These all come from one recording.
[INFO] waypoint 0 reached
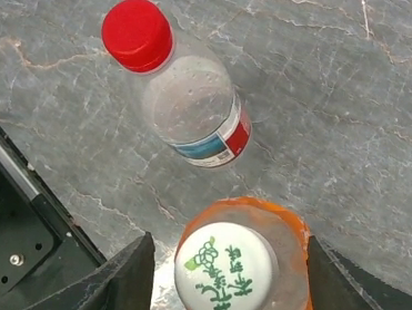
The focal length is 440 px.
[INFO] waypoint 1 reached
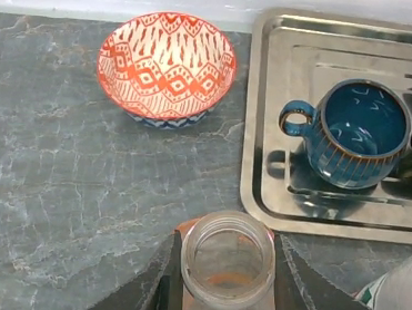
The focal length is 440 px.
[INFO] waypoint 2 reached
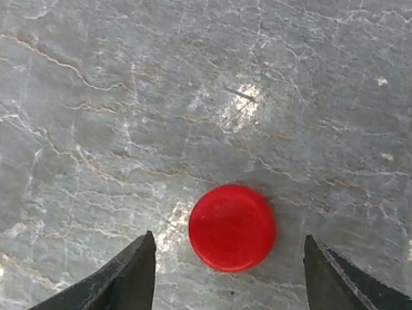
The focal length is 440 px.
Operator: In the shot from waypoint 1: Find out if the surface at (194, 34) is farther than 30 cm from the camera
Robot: yes
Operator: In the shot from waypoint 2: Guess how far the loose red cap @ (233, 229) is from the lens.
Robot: 15.4 cm
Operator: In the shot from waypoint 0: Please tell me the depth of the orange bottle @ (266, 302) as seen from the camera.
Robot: 12.3 cm
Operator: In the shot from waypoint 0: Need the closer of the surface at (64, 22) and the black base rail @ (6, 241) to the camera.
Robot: the black base rail @ (6, 241)
